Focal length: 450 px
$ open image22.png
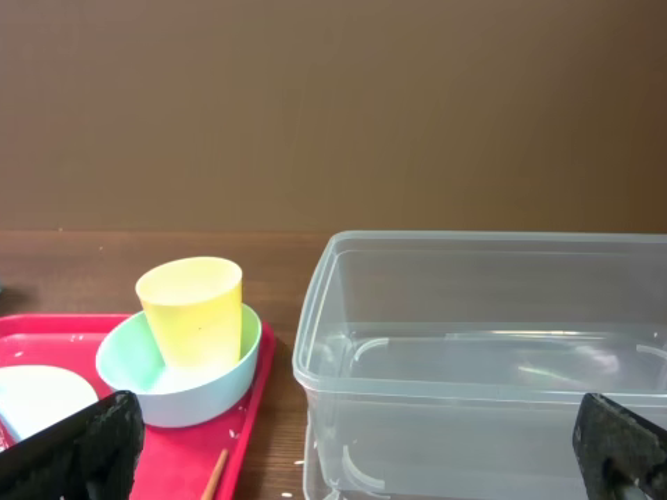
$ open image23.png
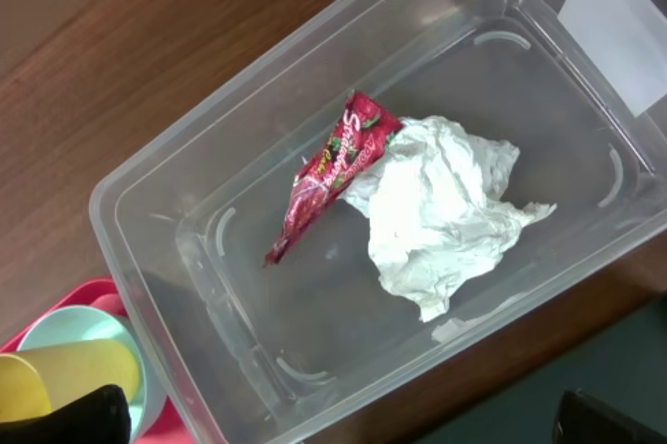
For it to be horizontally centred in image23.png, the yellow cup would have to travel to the right.
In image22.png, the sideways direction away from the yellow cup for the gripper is right.
